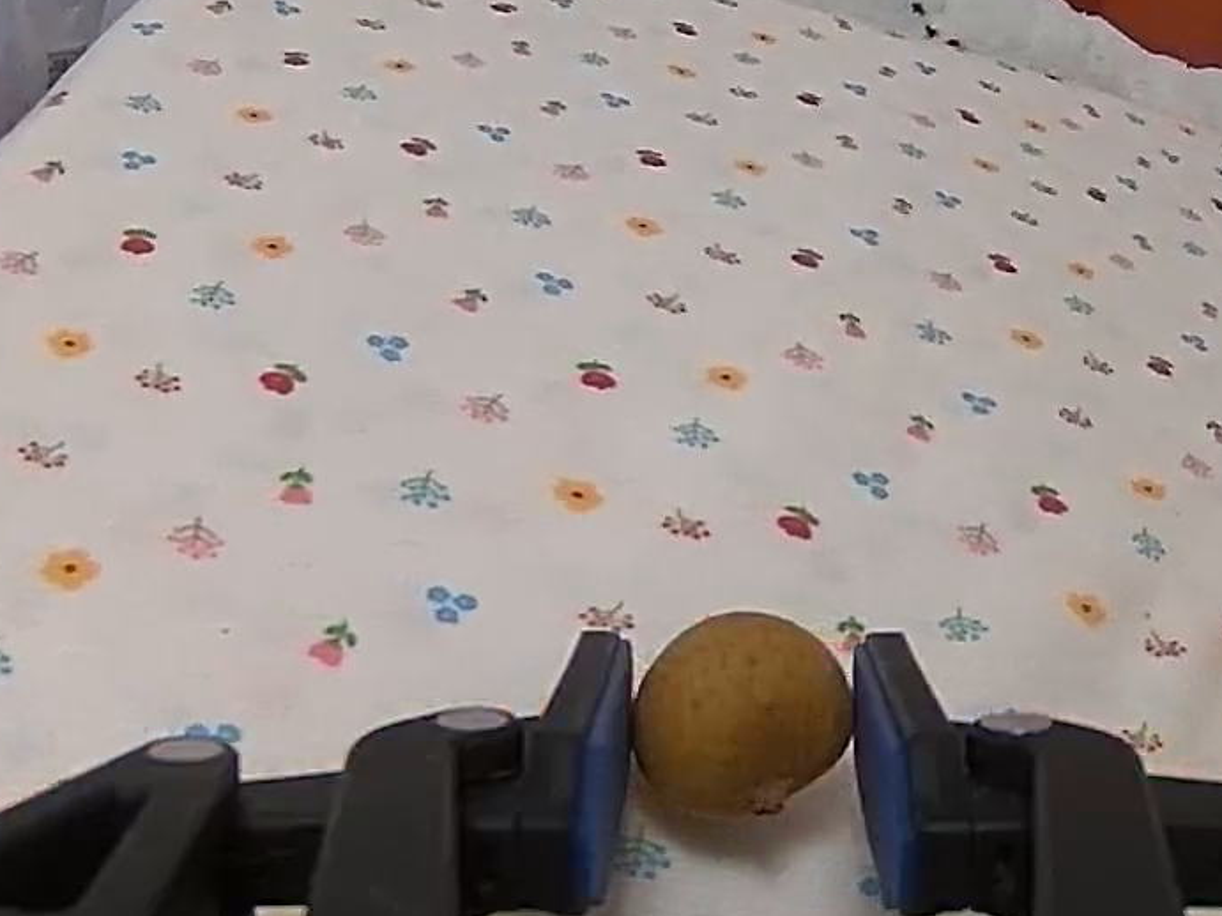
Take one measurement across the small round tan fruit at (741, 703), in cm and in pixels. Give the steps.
Physical size ≈ 2.4 cm
Edges: (741, 612), (741, 814)
Apparent size = 814 − 612 = 202 px
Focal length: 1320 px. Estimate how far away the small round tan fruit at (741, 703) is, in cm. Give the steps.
Distance from the camera = focal length × physical size / apparent size = 1320 × 2.4 / 202 = 15.7 cm
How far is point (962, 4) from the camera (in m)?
0.690
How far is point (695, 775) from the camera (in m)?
0.147
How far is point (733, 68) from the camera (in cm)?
37.1
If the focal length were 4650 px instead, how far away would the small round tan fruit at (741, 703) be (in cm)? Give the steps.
Distance from the camera = focal length × physical size / apparent size = 4650 × 2.4 / 202 = 55.2 cm
